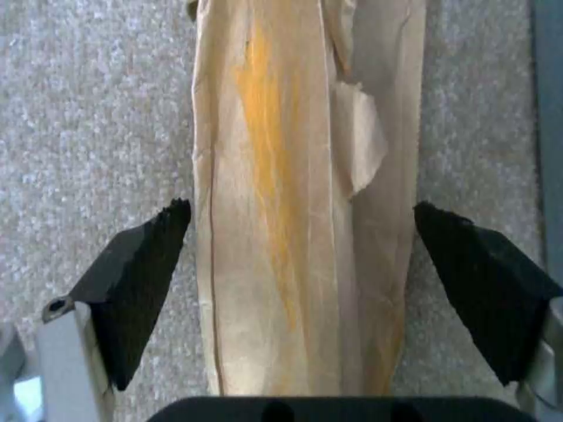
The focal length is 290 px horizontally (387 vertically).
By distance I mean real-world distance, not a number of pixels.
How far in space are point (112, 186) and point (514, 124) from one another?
20.8 cm

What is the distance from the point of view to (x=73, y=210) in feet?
0.474

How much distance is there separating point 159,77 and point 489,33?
0.558 feet

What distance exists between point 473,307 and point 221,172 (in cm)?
10.0

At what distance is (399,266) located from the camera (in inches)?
5.51

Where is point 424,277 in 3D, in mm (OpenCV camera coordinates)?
(74, 26, 147)

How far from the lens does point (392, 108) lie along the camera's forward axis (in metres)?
0.140

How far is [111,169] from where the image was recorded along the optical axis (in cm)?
14.5

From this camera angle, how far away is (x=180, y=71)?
0.145m

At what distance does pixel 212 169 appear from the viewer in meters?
0.119

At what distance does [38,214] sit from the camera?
14.4 centimetres

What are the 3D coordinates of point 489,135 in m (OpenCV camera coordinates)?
(0.108, -0.030, 0.147)

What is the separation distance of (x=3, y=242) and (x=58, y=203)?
0.100 feet

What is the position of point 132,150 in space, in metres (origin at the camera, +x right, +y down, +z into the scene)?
(-0.076, -0.023, 0.145)

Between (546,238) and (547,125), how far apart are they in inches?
1.73

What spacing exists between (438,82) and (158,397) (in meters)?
0.187

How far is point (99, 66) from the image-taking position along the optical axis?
0.475 feet

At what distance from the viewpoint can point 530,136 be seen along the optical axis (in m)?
0.148
